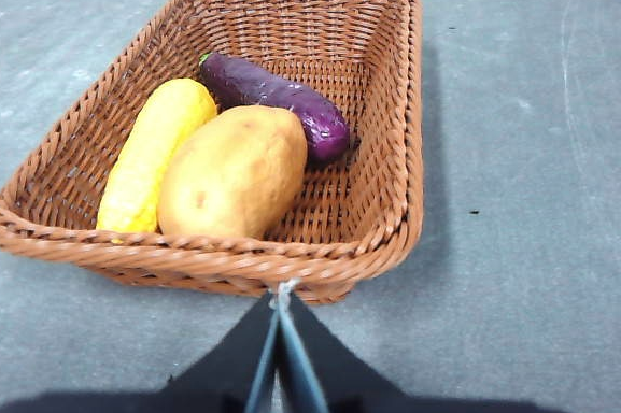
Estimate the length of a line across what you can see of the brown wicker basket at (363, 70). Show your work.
Physical span ~ 19.1 cm
Opposite edges: (43, 140), (421, 140)
Apparent span = 421 - 43 = 378 px
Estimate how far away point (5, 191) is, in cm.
22.4
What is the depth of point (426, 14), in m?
0.467
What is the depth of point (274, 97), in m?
0.284
